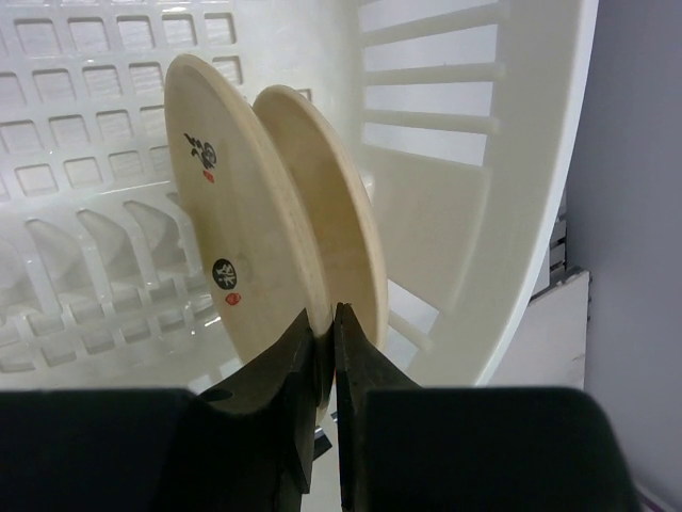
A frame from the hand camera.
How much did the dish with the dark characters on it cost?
The photo doesn't show its price, so I can't tell.
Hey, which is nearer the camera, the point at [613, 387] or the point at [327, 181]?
point at [327, 181]
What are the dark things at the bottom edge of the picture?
They look like the black fingers of the gripper.
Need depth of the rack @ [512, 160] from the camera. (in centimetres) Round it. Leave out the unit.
19
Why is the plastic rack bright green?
It isn't green; it's white.
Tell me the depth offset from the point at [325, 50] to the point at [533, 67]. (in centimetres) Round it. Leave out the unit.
-8
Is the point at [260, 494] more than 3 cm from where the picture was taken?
Yes.
